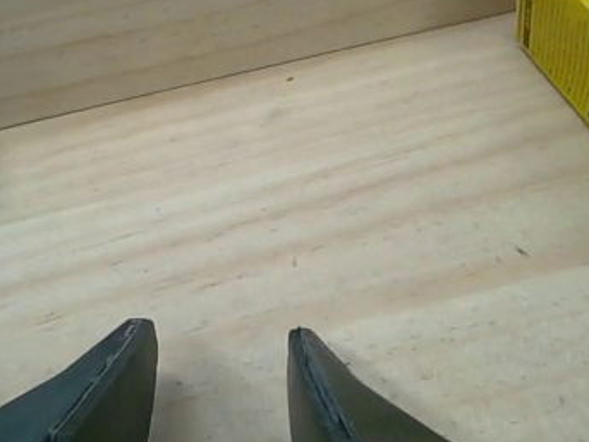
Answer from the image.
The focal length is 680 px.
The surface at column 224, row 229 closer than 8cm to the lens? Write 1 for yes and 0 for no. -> 0
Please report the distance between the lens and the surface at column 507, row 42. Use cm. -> 22.8cm
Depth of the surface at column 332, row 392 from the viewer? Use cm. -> 10.1cm
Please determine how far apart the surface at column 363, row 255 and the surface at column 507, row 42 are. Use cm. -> 9.9cm
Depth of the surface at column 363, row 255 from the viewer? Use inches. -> 6.9in
